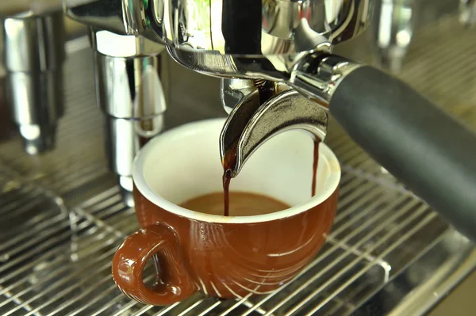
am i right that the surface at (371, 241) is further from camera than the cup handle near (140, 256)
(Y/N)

Y

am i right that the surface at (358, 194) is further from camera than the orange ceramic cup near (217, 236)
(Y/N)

Y

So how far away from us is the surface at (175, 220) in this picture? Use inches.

about 16.6 in

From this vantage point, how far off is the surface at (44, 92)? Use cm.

about 52.4 cm

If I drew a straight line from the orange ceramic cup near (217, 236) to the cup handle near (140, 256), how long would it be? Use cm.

about 3.3 cm

